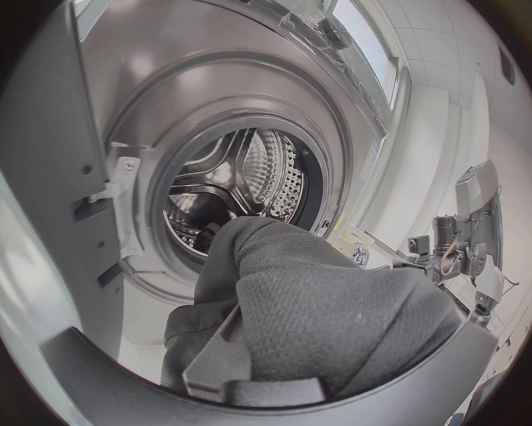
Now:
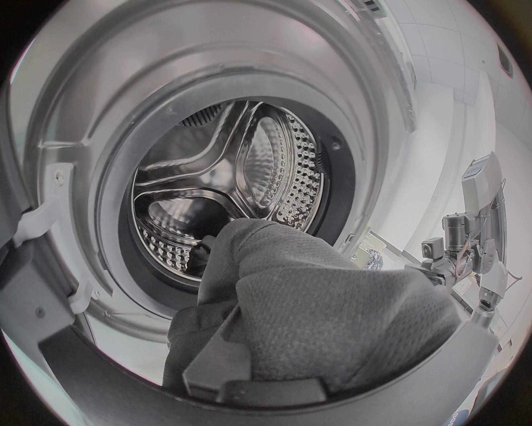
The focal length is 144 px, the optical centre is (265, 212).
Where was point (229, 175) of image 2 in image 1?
[229, 174]
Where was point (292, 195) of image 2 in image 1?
[283, 192]
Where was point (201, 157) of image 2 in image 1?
[206, 160]
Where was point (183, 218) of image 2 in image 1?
[188, 211]
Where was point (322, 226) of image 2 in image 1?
[302, 215]
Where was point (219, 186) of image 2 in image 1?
[221, 183]
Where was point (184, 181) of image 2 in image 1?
[190, 179]
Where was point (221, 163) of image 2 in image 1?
[223, 165]
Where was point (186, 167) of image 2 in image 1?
[192, 167]
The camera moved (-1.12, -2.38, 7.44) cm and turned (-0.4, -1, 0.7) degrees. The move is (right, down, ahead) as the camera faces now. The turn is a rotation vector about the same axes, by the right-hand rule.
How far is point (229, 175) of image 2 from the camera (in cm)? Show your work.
Match in image 1: (229, 174)
Lens distortion: small
With the camera's turn undone = (229, 174) rotated by (0.4, 1, -0.7) degrees = (231, 174)
Disparity in x = 231 - 229 = 2 px, too small to triangulate
Estimated depth ~ 37.8 cm
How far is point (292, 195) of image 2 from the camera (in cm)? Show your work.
Match in image 1: (283, 192)
Lens distortion: small
With the camera's turn undone = (283, 192) rotated by (0.4, 1, -0.7) degrees = (285, 191)
Disparity in x = 285 - 292 = -7 px, too small to triangulate
Estimated depth ~ 48.7 cm
